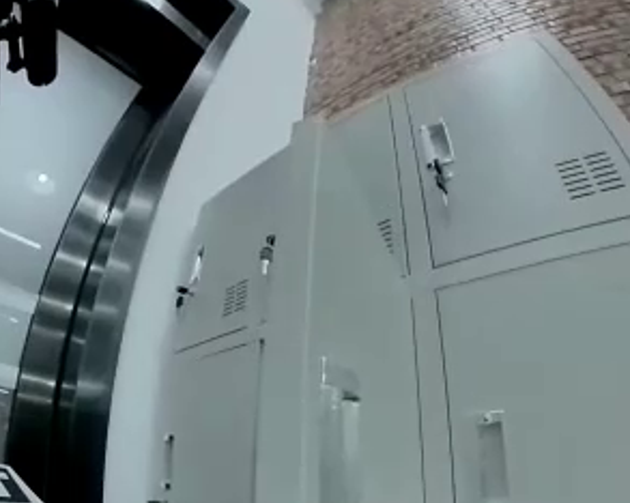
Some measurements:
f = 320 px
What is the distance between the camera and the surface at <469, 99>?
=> around 520 millimetres
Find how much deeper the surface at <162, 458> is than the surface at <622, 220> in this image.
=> around 273 millimetres
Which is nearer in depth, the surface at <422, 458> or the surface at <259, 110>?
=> the surface at <422, 458>
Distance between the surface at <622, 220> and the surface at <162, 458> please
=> around 837 millimetres
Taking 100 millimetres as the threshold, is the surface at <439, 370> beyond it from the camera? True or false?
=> true
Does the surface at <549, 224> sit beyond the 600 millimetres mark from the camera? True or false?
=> false
